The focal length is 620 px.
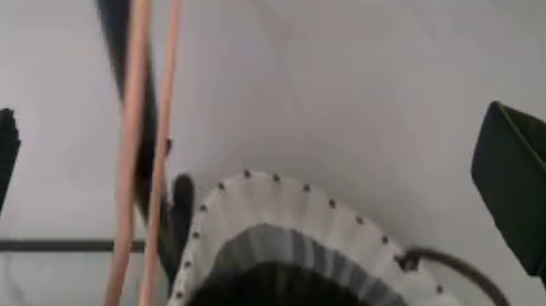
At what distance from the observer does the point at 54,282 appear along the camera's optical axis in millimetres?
1062

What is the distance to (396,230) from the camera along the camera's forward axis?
117.4cm

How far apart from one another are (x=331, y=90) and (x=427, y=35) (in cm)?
24.2

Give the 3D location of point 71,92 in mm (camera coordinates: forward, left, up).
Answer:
(1178, 397, 120)

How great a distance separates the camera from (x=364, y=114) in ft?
4.068

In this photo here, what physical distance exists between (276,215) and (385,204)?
43.4 cm

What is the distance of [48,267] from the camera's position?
3.505ft

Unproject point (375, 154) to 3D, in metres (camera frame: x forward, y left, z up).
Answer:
(1.217, -0.194, -0.003)

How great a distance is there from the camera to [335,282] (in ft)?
3.152

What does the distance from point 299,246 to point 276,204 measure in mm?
139

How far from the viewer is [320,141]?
121.3 cm

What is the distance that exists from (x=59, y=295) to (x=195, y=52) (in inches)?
21.15

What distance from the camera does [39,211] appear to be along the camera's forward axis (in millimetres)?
1100

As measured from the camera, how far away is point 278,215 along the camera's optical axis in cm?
80.5

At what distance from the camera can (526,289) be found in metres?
1.166

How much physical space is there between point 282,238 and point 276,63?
47.6cm

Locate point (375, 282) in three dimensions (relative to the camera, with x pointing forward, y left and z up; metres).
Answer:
(0.844, -0.134, -0.171)
